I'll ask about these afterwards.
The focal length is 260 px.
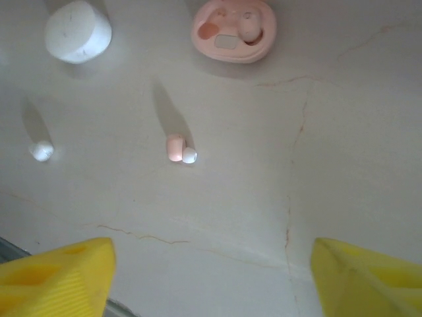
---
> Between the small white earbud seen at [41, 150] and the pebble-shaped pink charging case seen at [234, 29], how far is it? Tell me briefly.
About 21.2 centimeters.
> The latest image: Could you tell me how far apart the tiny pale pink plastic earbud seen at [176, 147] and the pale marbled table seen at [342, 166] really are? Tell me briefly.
Best guess: 11.7 centimeters.
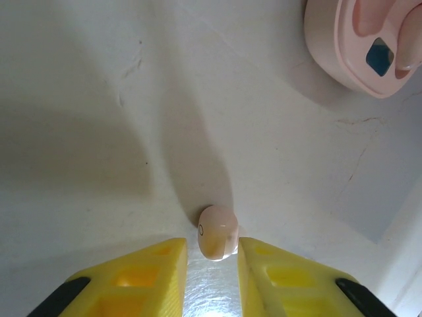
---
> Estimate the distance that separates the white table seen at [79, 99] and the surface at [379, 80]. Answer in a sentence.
It's about 10.0 centimeters.
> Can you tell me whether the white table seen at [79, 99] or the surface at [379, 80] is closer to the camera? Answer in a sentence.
The white table seen at [79, 99] is nearer the lens.
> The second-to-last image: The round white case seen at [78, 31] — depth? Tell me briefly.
21.0 centimeters or so.
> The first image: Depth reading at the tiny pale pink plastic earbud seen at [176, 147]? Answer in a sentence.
It's roughly 19.7 centimeters from the lens.
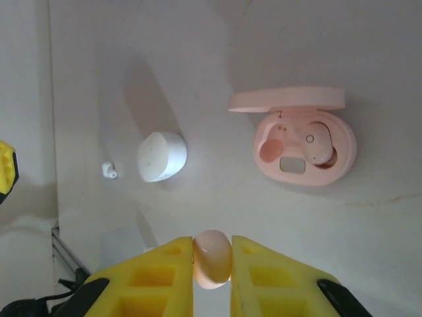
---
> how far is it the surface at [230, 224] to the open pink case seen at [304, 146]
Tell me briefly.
About 9.8 centimeters apart.
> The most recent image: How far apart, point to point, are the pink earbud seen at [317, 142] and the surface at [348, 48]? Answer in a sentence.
That's roughly 5.4 centimeters.
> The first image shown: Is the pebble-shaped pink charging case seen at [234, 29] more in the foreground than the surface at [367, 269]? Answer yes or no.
No
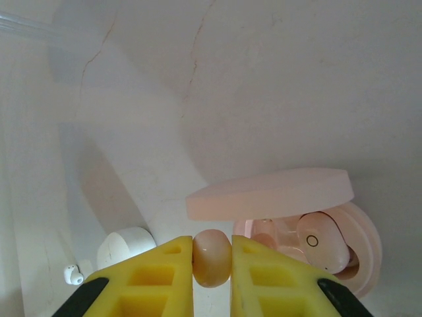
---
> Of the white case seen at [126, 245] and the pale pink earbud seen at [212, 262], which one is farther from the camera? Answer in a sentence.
The white case sits farther back.
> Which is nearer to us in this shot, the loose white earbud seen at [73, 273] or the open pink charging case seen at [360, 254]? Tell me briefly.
Looks like the open pink charging case.
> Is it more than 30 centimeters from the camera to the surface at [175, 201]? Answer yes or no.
No
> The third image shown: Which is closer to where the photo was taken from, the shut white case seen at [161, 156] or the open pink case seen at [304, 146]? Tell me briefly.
The open pink case, I think.
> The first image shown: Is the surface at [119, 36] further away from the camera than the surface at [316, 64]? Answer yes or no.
Yes
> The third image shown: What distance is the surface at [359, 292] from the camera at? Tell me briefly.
Roughly 14.0 centimeters from the viewpoint.
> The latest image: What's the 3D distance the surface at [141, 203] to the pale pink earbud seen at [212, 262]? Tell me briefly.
Straight line: 13.2 centimeters.
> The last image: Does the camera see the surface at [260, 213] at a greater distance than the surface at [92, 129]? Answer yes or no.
No
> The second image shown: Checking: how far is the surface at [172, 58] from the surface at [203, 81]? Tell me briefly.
1.2 centimeters
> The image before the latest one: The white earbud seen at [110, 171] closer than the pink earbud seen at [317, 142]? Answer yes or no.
No
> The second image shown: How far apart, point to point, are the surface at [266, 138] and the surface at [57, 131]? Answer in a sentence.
I get 7.1 centimeters.
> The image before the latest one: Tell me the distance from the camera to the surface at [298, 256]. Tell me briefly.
Maybe 16.6 centimeters.
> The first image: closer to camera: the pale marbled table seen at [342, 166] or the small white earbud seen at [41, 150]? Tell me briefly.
Looks like the pale marbled table.
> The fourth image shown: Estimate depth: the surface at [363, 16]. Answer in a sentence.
Its depth is about 9.5 centimeters.
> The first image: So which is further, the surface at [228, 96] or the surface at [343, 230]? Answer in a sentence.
The surface at [228, 96] sits farther back.
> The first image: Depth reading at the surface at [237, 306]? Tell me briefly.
19.6 centimeters, roughly.
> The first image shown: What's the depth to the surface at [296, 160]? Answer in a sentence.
It's roughly 17.8 centimeters from the lens.
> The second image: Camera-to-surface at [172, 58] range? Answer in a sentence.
Its depth is about 7.2 centimeters.
